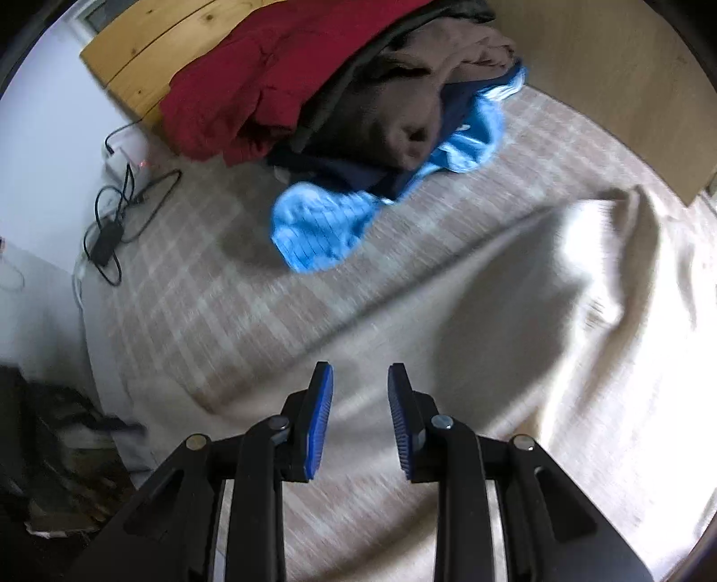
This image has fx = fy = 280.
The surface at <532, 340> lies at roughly 5.2 in from the camera.
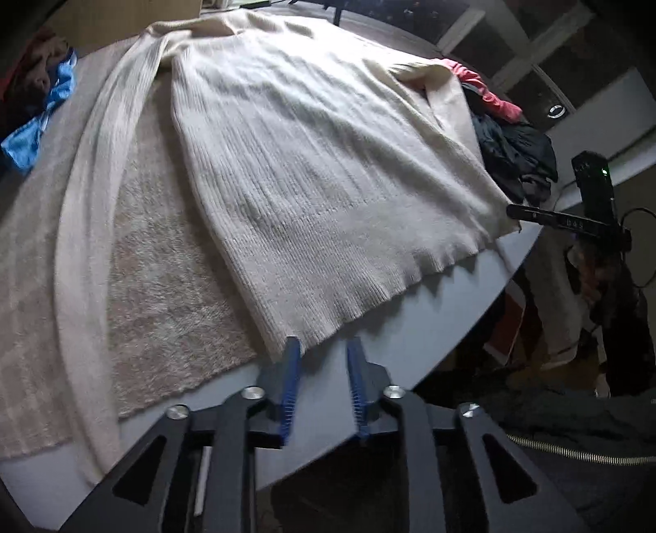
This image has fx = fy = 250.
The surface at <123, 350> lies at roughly 4.2 in from the camera.
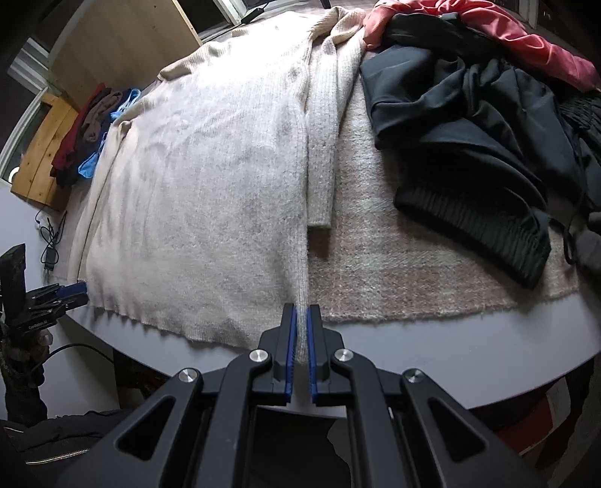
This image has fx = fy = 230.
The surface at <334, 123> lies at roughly 5.6 in from the camera.
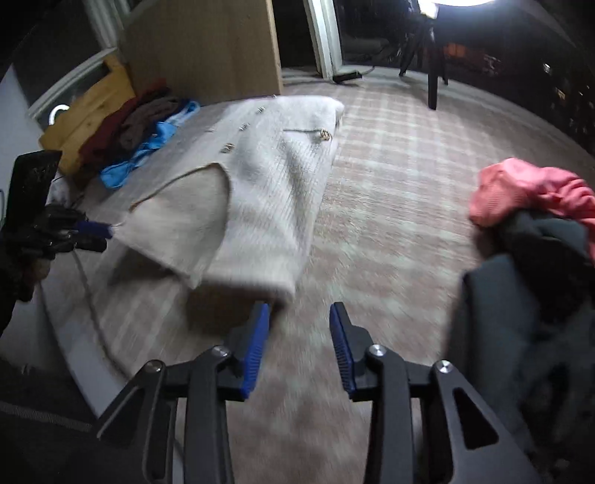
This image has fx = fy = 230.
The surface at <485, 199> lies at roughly 6.1 in from the camera.
